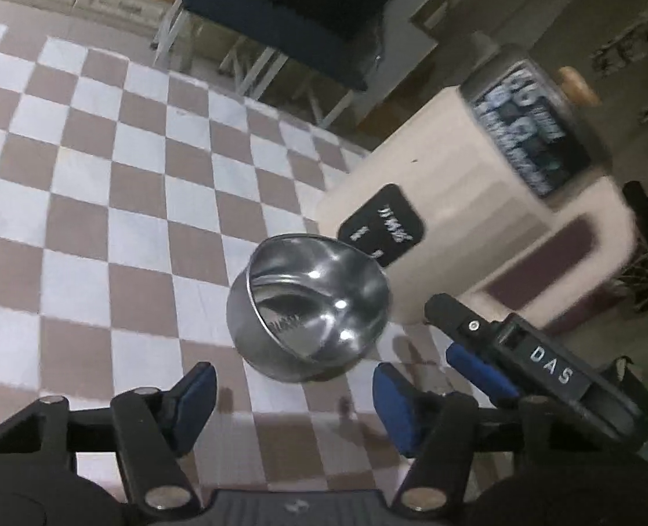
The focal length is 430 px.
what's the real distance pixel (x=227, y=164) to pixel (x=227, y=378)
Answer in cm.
17.1 cm
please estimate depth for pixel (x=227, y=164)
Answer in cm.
32.4 cm
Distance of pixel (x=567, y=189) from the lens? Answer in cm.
25.1 cm
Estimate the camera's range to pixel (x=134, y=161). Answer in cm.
26.6 cm
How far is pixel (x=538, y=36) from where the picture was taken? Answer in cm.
223.7 cm
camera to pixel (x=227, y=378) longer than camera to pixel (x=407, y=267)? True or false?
False
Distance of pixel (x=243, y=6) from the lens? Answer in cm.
138.5 cm
